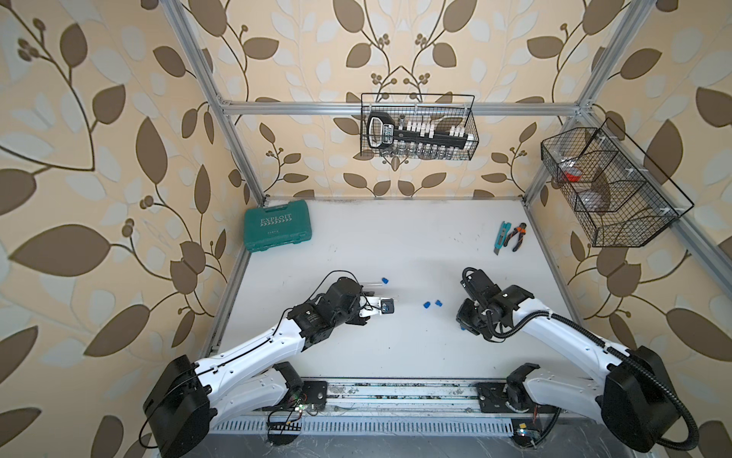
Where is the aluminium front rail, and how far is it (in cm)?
(352, 397), 76.6 cm
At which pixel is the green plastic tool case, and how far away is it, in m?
(269, 226), 1.074 m
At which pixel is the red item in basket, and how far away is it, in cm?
(573, 174), 82.0 cm
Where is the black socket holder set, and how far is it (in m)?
(382, 132), 0.863 m
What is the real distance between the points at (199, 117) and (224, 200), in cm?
28.2
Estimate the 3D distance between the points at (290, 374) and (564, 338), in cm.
58.5
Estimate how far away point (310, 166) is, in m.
1.148
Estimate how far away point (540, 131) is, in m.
1.014
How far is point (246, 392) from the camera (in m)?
0.548
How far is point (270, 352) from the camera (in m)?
0.499
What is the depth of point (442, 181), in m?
1.197
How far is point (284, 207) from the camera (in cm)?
115.4
